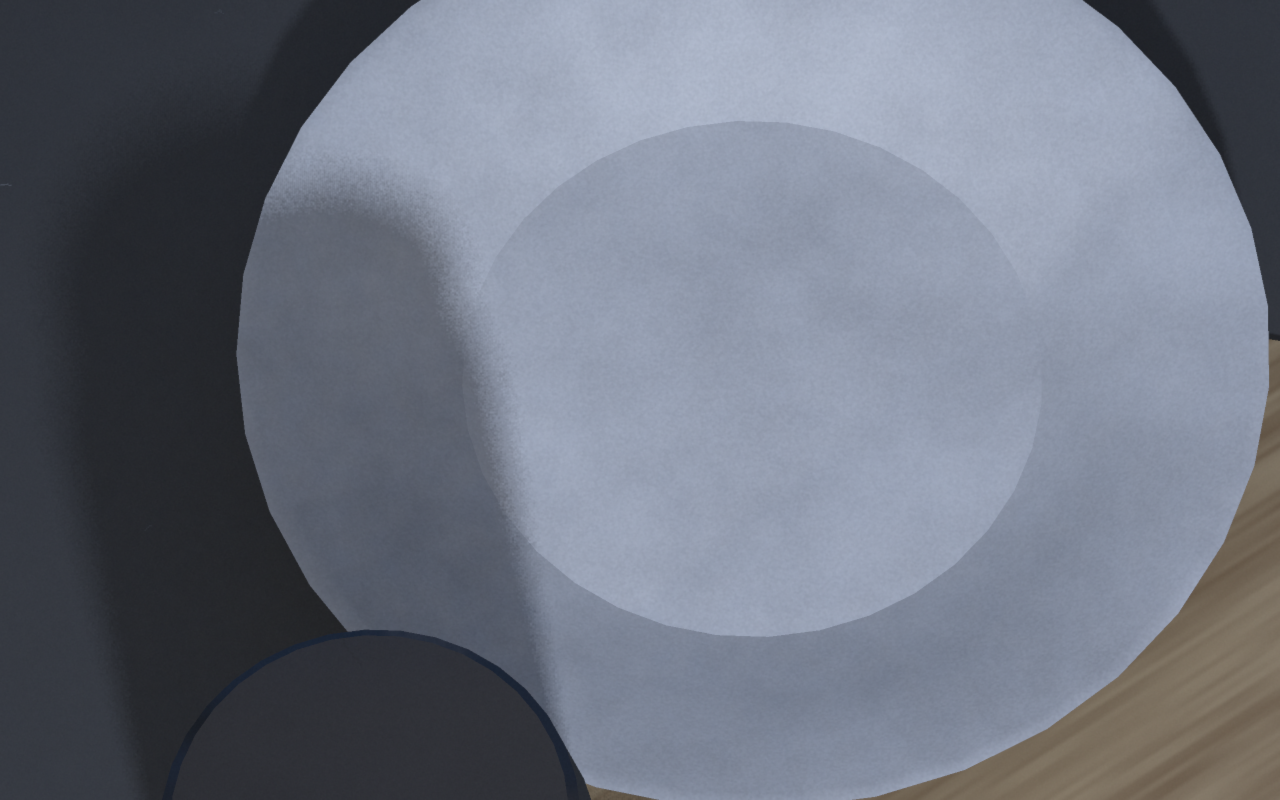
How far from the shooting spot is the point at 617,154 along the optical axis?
106.6cm

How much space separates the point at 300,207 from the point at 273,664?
6.97 inches

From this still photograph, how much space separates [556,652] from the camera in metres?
1.01

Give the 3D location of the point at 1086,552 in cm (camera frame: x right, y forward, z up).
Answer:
(8.8, 101.4, -3.0)

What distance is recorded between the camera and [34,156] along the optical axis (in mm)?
1075

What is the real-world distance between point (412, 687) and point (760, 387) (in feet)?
0.58

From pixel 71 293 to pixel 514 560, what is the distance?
113 mm

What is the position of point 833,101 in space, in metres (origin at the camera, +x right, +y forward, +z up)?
(0.040, 1.069, 0.062)

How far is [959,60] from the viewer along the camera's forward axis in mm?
1065

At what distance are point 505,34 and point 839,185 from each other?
7.6 cm

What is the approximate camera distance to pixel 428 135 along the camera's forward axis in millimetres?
1057

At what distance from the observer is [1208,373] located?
1025mm

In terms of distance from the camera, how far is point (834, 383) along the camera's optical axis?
1.04 metres

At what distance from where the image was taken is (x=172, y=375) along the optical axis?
1051mm

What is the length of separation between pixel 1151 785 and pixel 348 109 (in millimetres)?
214

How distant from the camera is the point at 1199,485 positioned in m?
1.01

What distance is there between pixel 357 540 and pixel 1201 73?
209 millimetres

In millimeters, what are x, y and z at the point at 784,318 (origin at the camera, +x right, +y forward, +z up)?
(29, 1048, 17)
